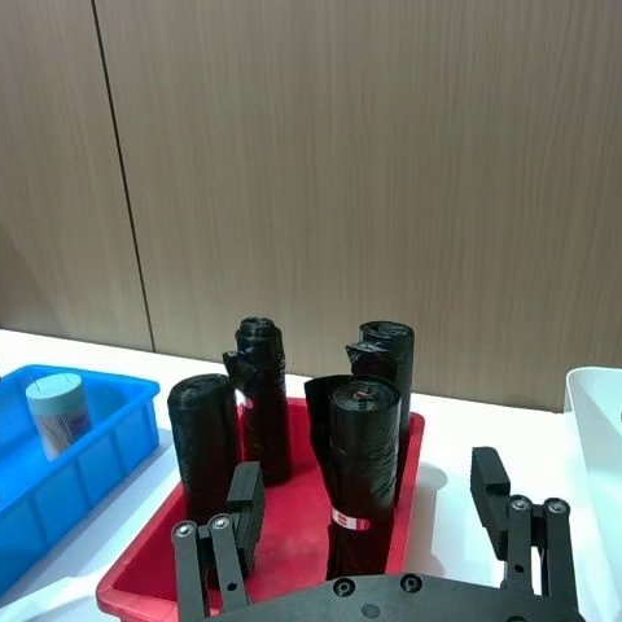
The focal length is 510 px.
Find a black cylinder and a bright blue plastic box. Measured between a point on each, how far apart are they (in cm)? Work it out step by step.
Black cylinder: at (200, 402), depth: about 33.0 cm
Bright blue plastic box: at (44, 495), depth: about 40.3 cm
Gap in the image plane: about 17.1 cm
Depth gap = 40.3 - 33.0 = 7.3 cm
Distance = sqrt(gap in the image plane^2 + depth gap^2) = sqrt(17.1^2 + 7.3^2) = 18.6 cm
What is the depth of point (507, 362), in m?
0.604
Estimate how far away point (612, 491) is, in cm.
47.6
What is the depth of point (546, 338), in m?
0.579
